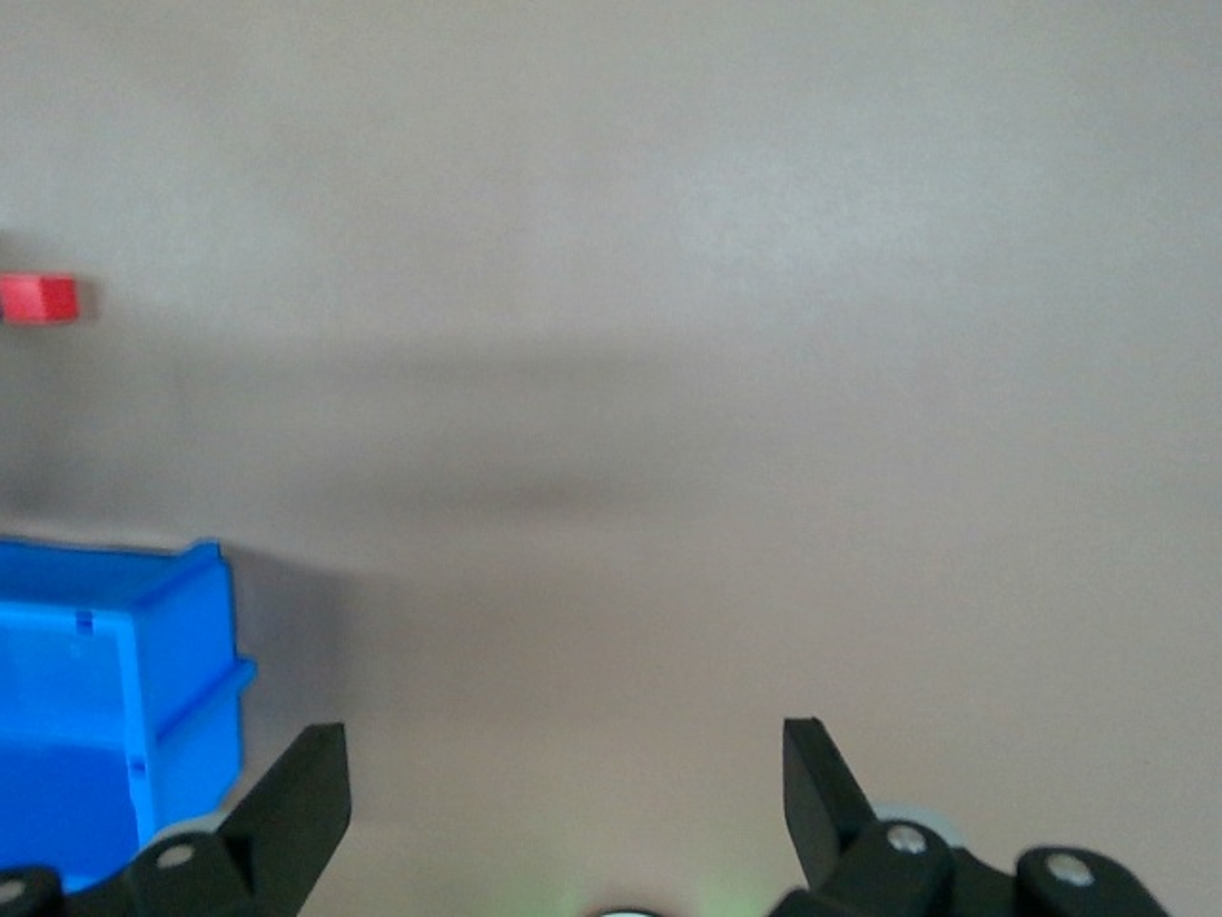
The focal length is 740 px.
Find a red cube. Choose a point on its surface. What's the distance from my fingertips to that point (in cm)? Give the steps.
Where the fingertips would meet: at (567, 730), depth: about 16.4 cm
Red cube: at (31, 297), depth: about 58.6 cm
Forward = object depth - fingertip depth = 58.6 - 16.4 = 42.2 cm
Right of the fingertips: about -45.8 cm
Down from the fingertips: about -19.2 cm
Total distance = sqrt(forward^2 + right^2 + down^2) = sqrt(42.2^2 + (-45.8)^2 + (-19.2)^2) = 65.2 cm
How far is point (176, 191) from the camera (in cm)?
59.2
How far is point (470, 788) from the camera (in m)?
0.710
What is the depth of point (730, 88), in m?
0.535
